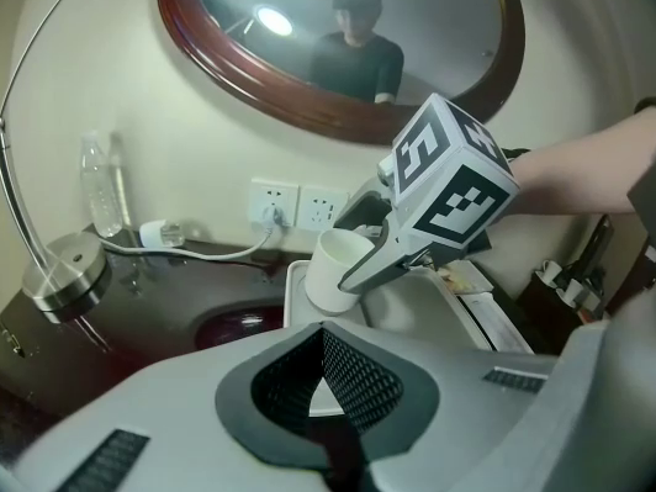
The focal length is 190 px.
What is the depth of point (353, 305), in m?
0.257
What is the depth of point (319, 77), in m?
0.249
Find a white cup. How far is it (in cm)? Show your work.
Position in the image: (340, 249)
Edges: (325, 313), (347, 231)
Apparent span = sqrt((347 - 325)^2 + (313 - 231)^2) = 85 px
Real span: about 11.9 cm
Depth = focal length * real span / apparent span = 190 * 11.9 / 85 = 26.6 cm
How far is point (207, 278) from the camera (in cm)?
28.0
